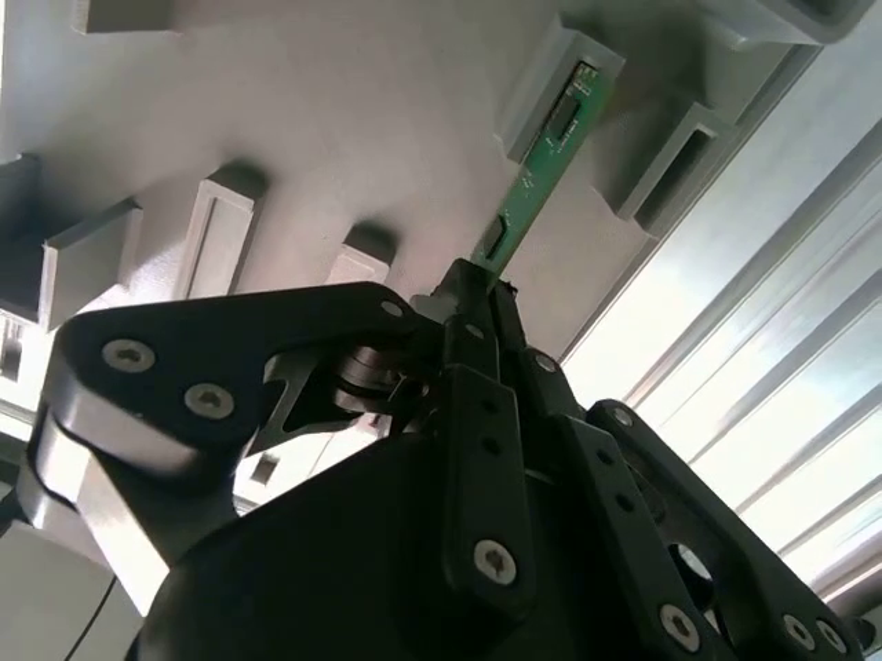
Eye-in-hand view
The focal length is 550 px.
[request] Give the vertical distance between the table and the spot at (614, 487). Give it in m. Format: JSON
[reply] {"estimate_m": 0.112}
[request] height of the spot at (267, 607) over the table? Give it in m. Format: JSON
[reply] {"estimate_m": 0.143}
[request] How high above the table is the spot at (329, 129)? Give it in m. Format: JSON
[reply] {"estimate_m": 0.000}
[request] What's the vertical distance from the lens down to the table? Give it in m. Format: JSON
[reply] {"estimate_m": 0.176}
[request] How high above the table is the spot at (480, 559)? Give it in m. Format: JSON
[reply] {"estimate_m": 0.134}
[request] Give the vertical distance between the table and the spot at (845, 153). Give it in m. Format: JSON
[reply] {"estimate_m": 0.000}
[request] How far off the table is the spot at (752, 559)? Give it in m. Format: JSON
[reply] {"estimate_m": 0.114}
